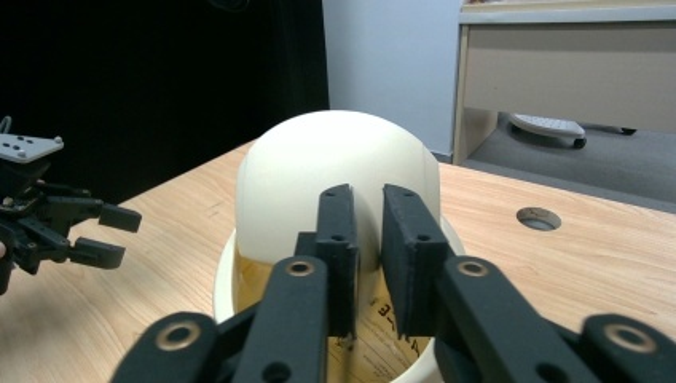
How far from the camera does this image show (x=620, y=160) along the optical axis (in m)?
1.574

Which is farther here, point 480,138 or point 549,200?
point 480,138

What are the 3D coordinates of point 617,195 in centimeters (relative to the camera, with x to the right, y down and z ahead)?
(111.4, 1.2, 135.9)

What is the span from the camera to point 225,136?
1690 millimetres

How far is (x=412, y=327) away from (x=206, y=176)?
60.1 cm

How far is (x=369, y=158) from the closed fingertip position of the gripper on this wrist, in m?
0.024

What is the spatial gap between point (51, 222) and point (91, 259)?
7.6cm

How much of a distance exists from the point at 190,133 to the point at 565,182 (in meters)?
1.651

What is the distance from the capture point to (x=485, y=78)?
142.4cm

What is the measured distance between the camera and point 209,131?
5.294 feet

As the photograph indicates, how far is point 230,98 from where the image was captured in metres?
1.649

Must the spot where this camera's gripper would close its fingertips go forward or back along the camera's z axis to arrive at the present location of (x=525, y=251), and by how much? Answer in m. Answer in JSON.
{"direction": "forward", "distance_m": 0.266}

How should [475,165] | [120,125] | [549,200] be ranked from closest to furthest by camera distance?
[549,200]
[120,125]
[475,165]

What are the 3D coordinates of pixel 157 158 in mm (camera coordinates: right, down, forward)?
(-755, -141, 1449)

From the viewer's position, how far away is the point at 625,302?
0.309m

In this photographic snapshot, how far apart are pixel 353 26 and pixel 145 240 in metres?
1.480

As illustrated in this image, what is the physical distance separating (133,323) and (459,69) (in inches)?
58.14

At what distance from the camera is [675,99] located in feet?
3.544

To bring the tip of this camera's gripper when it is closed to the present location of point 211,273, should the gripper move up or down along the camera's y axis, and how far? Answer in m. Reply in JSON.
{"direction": "down", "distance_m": 0.087}

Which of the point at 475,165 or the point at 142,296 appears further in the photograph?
the point at 475,165

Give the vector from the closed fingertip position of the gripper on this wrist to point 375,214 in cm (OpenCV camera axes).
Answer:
(0.4, -0.1, 0.4)

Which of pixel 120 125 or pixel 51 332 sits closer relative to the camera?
pixel 51 332

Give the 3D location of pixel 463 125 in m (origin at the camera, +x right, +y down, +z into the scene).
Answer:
(0.588, -0.312, 1.603)

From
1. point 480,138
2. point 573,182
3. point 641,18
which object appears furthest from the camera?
point 480,138

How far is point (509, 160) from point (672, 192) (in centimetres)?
59.8

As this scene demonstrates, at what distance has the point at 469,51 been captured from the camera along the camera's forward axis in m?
1.415

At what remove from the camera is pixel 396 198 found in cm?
9.9
